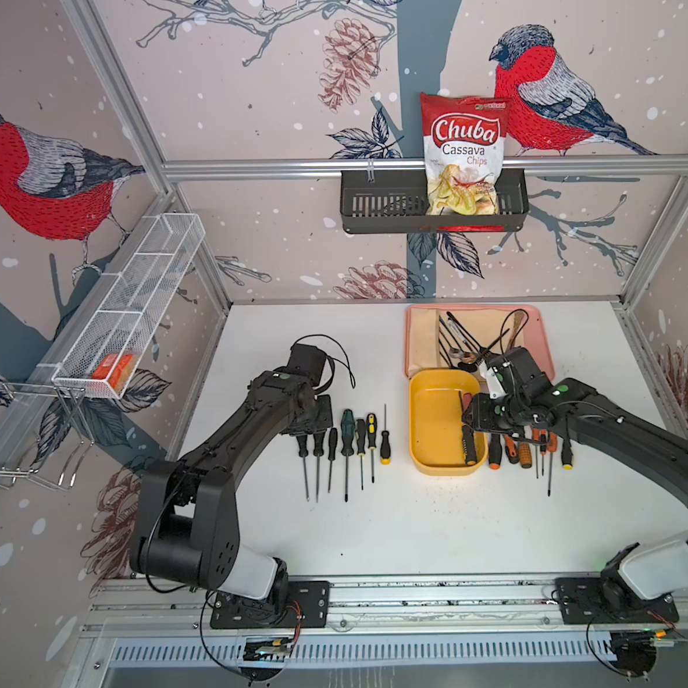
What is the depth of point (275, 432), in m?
0.592
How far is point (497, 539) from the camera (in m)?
0.826
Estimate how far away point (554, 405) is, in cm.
59.9
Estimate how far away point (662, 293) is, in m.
1.162
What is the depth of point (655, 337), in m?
1.166
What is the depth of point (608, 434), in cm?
54.0
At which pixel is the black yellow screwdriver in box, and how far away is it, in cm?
(361, 449), 93.0 cm
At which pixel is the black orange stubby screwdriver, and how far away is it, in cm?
(495, 452), 90.9 cm
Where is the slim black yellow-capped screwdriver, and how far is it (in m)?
(386, 460), 0.907 m
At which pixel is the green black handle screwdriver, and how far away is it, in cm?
(347, 452), 91.7 cm
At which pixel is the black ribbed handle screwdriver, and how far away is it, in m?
(331, 456), 0.921 m
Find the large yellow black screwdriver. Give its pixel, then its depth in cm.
(373, 442), 94.3 cm
